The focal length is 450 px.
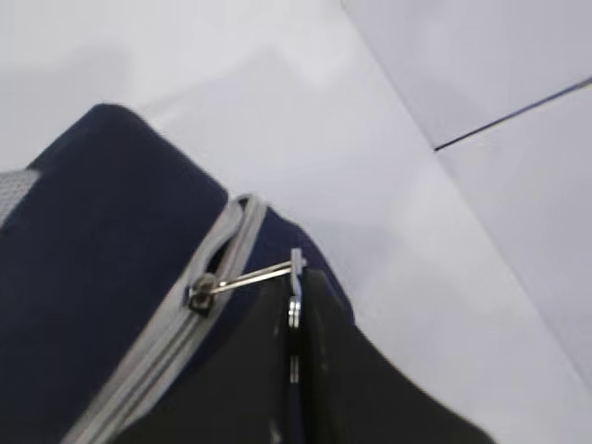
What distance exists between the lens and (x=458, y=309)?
17.31 inches

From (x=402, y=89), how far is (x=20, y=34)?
1.094ft

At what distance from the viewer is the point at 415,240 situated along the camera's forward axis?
17.19 inches

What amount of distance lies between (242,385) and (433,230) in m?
0.403

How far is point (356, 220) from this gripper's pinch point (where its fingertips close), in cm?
30.0

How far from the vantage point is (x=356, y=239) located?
0.413m

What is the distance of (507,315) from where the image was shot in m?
0.460

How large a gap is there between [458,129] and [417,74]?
0.065m

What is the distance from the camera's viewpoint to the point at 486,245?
0.467 m

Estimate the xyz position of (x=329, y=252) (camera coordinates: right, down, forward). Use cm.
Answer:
(2.8, 4.1, 39.8)

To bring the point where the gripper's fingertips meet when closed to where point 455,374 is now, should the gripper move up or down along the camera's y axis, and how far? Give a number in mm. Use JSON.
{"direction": "down", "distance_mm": 131}

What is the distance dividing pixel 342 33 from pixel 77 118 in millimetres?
259

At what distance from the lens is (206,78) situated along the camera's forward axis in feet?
1.262

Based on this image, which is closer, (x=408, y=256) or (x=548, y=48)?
(x=548, y=48)

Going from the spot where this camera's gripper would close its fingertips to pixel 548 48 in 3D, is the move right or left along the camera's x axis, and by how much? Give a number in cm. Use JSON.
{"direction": "right", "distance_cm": 18.2}

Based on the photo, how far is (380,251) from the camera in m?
0.420

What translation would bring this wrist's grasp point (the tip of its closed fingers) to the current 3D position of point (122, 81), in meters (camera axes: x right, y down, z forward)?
(-0.135, -0.121, 0.233)

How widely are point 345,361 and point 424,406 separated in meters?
0.016

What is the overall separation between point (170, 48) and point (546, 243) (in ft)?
1.240

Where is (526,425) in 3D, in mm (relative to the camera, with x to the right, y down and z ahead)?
(221, 213, 443)

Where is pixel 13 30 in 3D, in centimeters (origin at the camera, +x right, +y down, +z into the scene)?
(-21.1, -12.9, 33.8)

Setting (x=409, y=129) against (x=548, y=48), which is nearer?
(x=548, y=48)

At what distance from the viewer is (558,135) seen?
361 mm

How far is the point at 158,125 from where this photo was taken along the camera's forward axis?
0.357 metres
